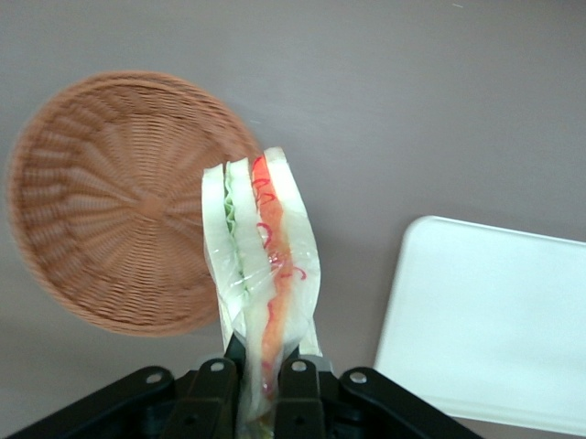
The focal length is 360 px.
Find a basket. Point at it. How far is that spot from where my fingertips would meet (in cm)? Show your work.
Where the fingertips would meet: at (269, 337), depth: about 16.3 cm
Basket: at (111, 159), depth: about 41.7 cm
Forward = object depth - fingertip depth = 41.7 - 16.3 = 25.4 cm
Right of the fingertips: about -20.6 cm
Down from the fingertips: about -12.9 cm
Straight-line distance = sqrt(forward^2 + right^2 + down^2) = sqrt(25.4^2 + (-20.6)^2 + (-12.9)^2) = 35.2 cm
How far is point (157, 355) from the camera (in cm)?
46.9
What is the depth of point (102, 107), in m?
0.389
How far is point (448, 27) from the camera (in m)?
0.414
